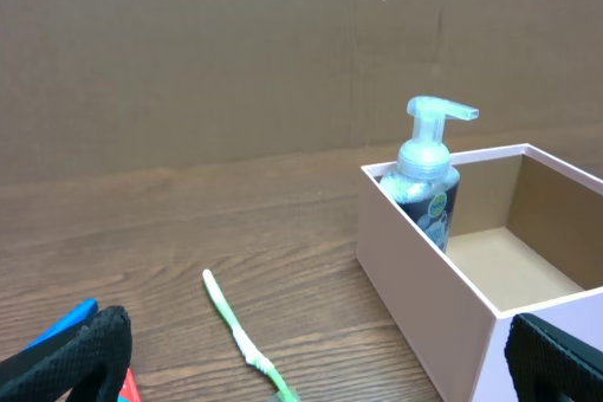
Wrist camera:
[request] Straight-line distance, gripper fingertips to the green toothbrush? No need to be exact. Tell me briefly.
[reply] approx 8 in
